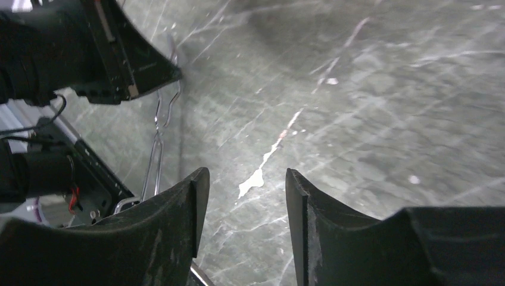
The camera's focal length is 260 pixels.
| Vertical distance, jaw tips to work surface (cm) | 11.7 |
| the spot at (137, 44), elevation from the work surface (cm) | 7.5 |
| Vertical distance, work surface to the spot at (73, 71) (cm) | 12.7 |
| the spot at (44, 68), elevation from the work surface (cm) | 14.7 |
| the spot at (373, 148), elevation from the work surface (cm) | 0.0 |
